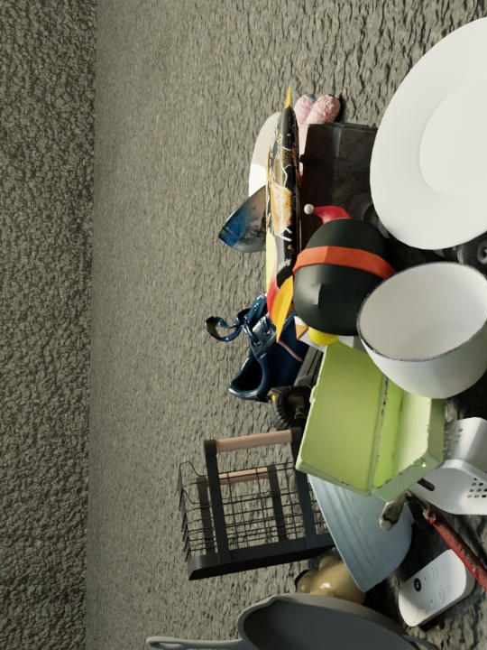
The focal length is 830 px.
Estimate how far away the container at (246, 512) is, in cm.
98.6
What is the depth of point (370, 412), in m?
0.693
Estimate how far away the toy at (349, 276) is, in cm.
74.8
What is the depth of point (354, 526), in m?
0.789
